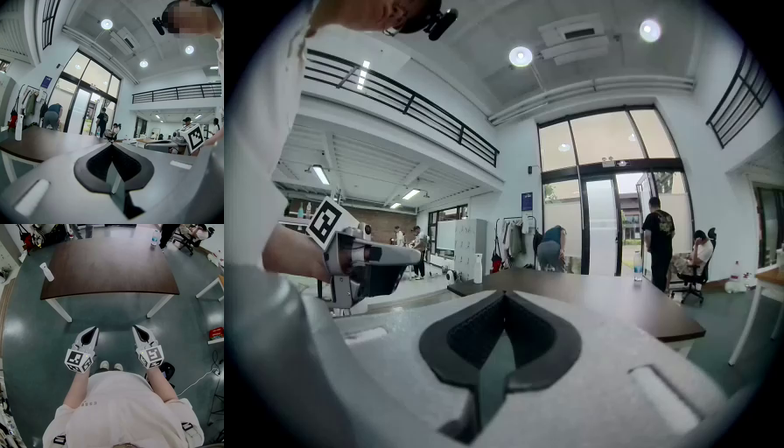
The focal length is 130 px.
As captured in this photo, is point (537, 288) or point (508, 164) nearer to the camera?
point (537, 288)

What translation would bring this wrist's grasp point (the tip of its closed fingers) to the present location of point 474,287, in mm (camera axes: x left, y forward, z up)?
(183, 652, -326)

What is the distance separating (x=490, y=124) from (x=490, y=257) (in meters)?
4.062

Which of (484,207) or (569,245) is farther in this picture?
(484,207)

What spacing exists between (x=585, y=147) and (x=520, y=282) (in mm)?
3418

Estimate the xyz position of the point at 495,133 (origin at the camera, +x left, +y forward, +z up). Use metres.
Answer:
(0.325, 3.771, 2.977)

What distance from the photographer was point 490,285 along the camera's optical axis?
2.652 feet

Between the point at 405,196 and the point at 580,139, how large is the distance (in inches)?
197.45

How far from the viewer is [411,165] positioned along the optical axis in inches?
93.86

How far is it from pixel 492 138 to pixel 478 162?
5.496ft

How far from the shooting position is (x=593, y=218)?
2.537 metres

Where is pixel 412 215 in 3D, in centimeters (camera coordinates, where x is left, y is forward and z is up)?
(459.7, 576.0, 49.3)

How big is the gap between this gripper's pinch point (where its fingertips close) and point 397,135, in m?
2.364

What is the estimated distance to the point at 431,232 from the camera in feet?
18.456

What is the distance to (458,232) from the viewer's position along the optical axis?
366.6 centimetres

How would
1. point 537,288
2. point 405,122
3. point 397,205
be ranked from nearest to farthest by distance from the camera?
point 537,288
point 405,122
point 397,205

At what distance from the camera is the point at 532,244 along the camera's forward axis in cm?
291.9

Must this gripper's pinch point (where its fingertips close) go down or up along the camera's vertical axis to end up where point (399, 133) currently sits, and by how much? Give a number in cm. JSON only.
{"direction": "up", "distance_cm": 137.3}

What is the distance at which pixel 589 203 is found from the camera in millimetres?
2606

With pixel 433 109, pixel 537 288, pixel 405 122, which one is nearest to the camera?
pixel 537 288

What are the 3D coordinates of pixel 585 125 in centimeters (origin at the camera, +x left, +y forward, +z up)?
(-205.3, 265.6, 260.0)

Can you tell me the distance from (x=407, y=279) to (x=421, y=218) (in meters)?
3.461

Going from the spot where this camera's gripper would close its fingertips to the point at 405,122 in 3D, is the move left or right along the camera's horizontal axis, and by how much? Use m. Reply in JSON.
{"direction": "left", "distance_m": 1.434}

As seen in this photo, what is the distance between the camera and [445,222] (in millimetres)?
5210

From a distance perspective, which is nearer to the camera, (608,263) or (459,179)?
(608,263)

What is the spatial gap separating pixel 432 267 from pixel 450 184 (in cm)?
352.4

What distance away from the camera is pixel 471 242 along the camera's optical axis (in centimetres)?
337.7
